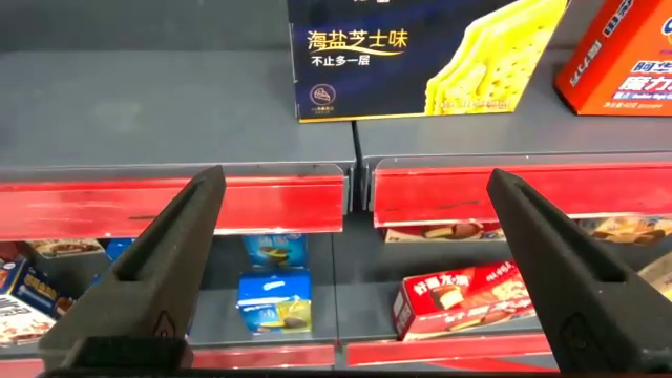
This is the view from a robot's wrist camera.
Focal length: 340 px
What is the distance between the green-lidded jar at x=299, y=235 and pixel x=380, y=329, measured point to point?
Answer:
Not in this picture.
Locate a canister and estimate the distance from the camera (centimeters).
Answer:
Not visible.
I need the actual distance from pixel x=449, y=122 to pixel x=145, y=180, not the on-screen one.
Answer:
21 cm.
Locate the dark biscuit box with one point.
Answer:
x=420, y=53
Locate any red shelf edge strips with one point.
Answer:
x=263, y=205
